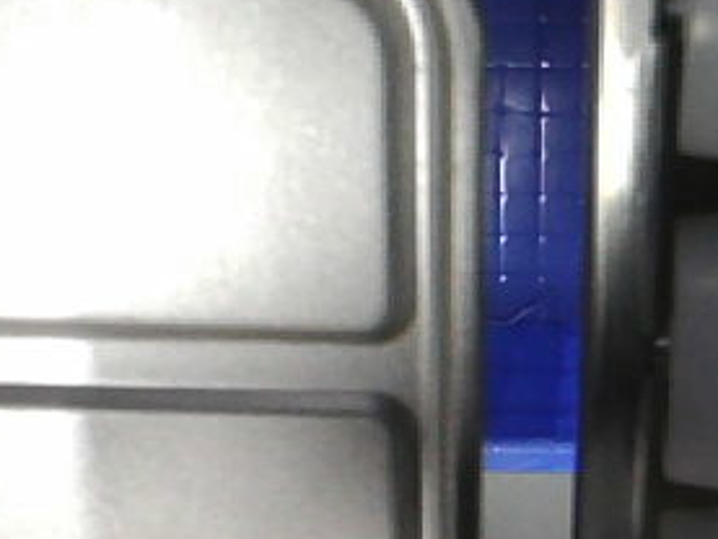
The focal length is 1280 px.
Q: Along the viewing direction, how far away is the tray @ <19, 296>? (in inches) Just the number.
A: 5.4
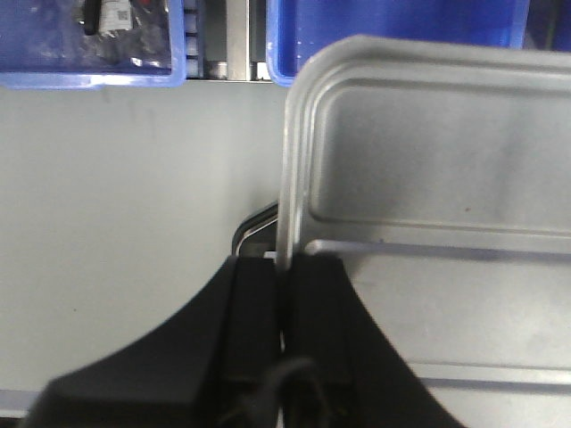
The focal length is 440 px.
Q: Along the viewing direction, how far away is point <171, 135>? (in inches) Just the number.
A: 35.9
